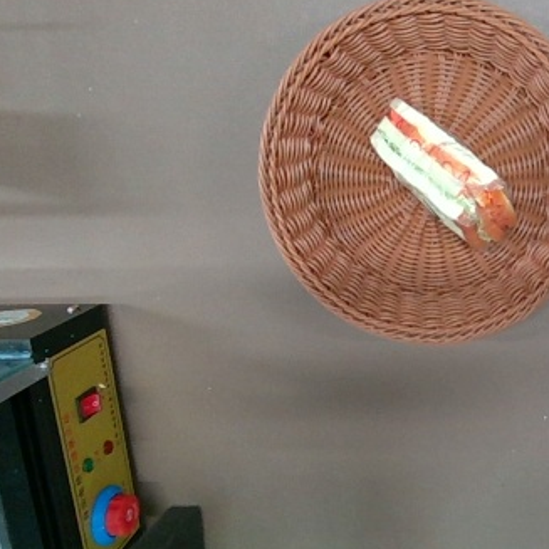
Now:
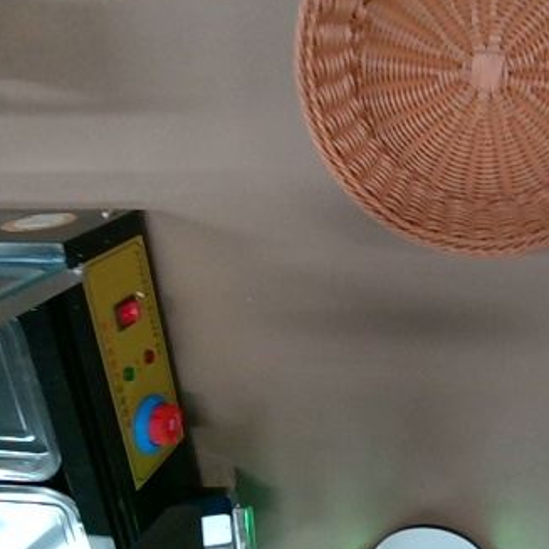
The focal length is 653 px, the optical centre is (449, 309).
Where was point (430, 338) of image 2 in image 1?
[385, 420]
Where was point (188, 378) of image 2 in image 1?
[147, 467]
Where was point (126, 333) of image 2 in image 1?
[87, 424]
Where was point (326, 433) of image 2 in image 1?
[284, 518]
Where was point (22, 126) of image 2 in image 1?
out of view
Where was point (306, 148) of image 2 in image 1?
[266, 246]
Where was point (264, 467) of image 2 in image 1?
out of view
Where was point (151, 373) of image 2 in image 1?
[110, 464]
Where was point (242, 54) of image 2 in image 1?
[208, 162]
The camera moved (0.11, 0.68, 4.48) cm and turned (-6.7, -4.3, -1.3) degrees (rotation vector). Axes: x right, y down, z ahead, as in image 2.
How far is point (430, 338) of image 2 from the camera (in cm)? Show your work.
Same point in image 1: (385, 420)
Lens distortion: small
Corrected for the turn = (385, 420) rotated by (6.7, 4.3, 1.3) degrees = (433, 341)
Parallax in x = 433 - 430 = 3 px, too small to triangulate
Depth by eye ~ 64.2 cm
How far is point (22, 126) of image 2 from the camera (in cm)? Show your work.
Same point in image 1: out of view, so can't triangulate
Depth by eye ~ 61.2 cm
